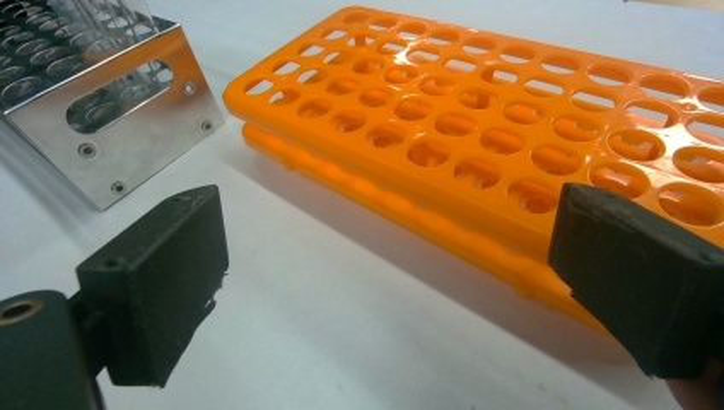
The spot at pixel [461, 96] sits 0.181 m from the camera.
From the camera's viewpoint, the closer of the spot at pixel [23, 48] and the spot at pixel [405, 315] is the spot at pixel [405, 315].
Looking at the spot at pixel [550, 185] and the spot at pixel [263, 169], what sits nearer the lens is the spot at pixel [550, 185].
